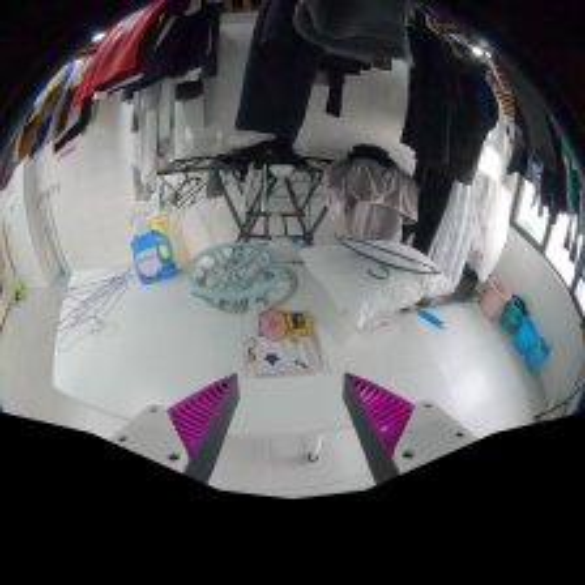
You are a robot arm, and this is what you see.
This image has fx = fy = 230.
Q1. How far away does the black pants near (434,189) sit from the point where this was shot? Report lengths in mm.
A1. 1102 millimeters.

